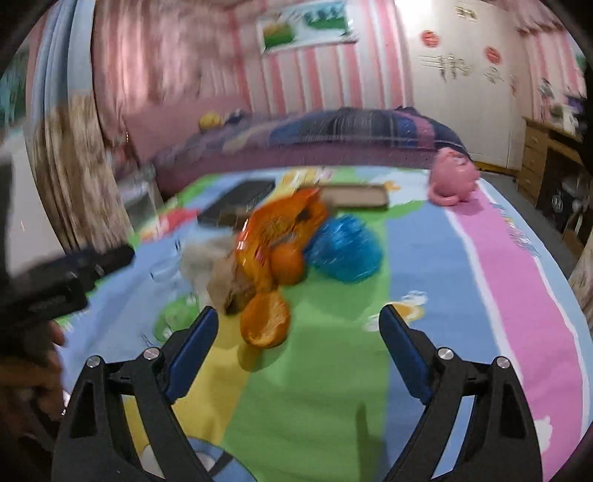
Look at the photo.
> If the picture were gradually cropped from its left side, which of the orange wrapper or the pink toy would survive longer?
the pink toy
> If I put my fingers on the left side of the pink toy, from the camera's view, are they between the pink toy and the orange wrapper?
yes
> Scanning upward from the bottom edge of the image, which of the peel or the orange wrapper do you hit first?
the peel
